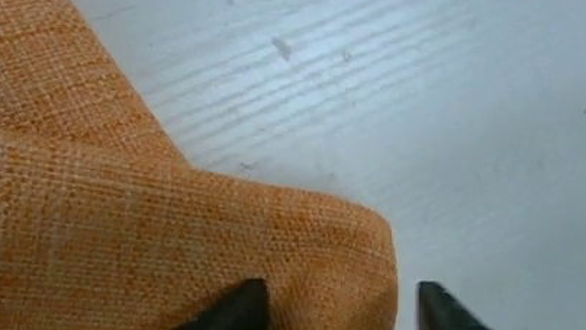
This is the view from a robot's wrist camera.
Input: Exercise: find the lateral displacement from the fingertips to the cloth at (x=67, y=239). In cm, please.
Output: 6.0 cm left
